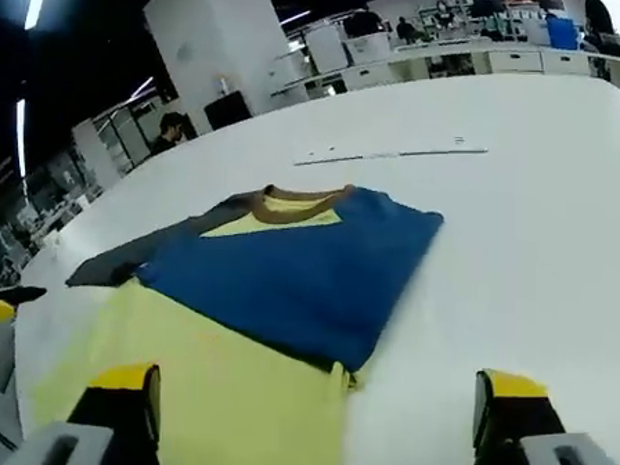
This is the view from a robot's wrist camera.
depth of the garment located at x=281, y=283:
22.0 cm
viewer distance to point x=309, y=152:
48.4 cm
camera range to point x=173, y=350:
20.0 cm
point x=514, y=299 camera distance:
14.3 cm
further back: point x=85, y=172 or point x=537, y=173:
Point x=85, y=172
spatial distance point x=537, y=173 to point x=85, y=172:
603.5 cm
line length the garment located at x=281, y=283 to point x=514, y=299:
16.5 cm
